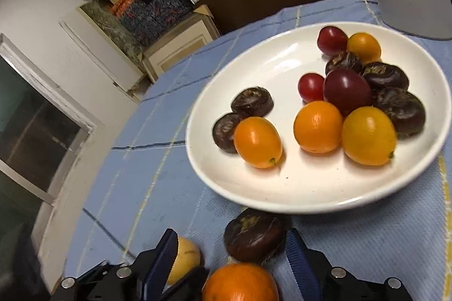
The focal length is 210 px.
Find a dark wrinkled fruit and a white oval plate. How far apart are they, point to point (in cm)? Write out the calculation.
Dark wrinkled fruit: pixel (256, 102), depth ≈ 18.8 cm
White oval plate: pixel (306, 183), depth ≈ 13.7 cm
Difference across the image ≈ 8.2 cm
Depth difference = 18.8 − 13.7 = 5.1 cm
Distance = √(difference across the image² + depth difference²) = √(8.2² + 5.1²) = 9.7 cm
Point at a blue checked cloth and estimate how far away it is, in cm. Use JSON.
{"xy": [395, 233], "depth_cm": 9.4}
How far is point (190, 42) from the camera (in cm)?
100.2
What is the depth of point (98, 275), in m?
0.15
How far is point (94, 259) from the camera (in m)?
0.27
